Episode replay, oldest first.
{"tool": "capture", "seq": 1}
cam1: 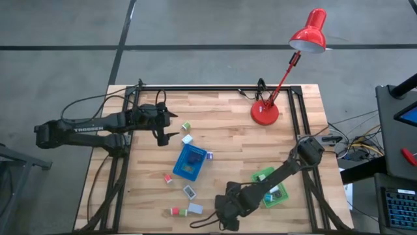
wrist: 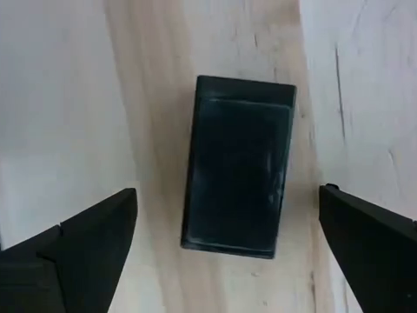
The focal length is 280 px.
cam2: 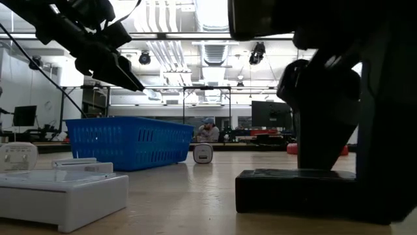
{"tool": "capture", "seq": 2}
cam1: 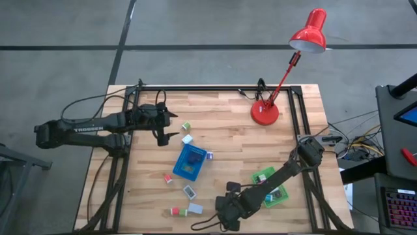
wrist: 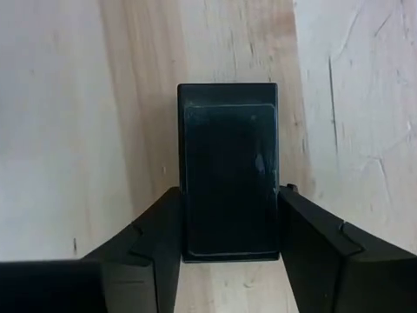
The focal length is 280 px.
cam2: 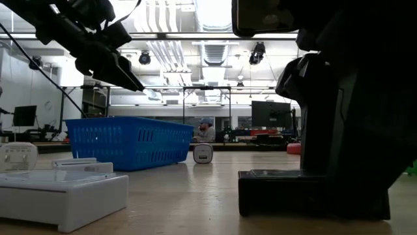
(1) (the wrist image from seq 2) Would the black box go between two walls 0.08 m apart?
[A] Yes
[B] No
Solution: A
